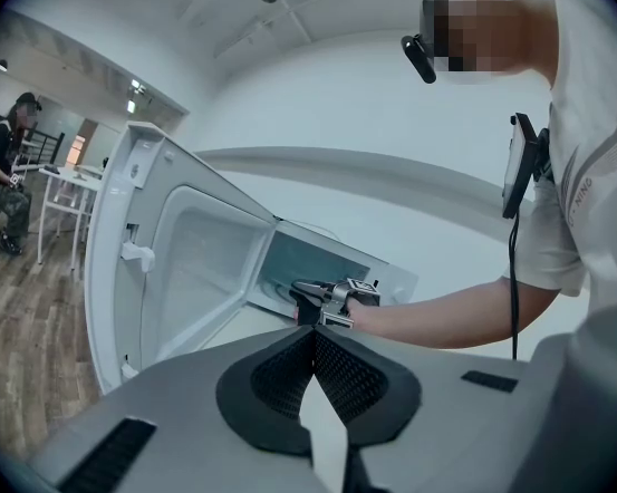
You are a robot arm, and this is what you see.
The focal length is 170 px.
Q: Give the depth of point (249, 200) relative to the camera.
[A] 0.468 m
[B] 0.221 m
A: B
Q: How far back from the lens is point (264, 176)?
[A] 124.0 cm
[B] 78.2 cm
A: A
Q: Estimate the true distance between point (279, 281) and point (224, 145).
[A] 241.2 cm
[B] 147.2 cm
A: B
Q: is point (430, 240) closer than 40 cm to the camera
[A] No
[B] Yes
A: A
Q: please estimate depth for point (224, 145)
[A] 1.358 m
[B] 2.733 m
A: A
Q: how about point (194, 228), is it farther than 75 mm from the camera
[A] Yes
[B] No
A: A
